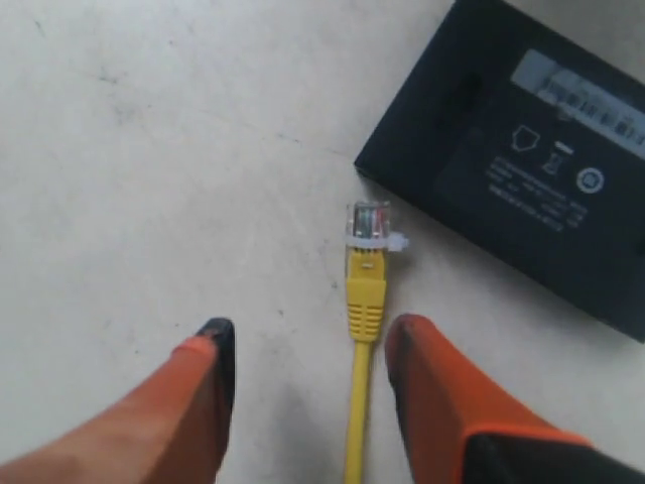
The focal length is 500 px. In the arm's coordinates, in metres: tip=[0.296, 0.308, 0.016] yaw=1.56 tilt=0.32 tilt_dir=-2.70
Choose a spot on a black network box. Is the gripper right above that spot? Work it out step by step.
Black network box: pixel (511, 133)
Going straight down, the gripper lands at: (331, 321)
Error right in the picture: about 0.044 m
Error up in the picture: about 0.054 m
Picture right, in the arm's axes = (cos(yaw), sin(yaw)) = (cos(1.56), sin(1.56)) = (0.011, 1.000)
Picture up, in the arm's axes = (-sin(yaw), cos(yaw)) = (-1.000, 0.011)
Move = error right * picture right + error up * picture up = 0.044 * (0.011, 1.000) + 0.054 * (-1.000, 0.011) = (-0.054, 0.045) m
New position = tip + move = (0.296, 0.308) + (-0.054, 0.045) = (0.242, 0.353) m
Distance to move = sqrt((-0.054)^2 + 0.045^2) = 0.070 m
Lined up (within 0.02 m)? 0.070 >= 0.02, so no
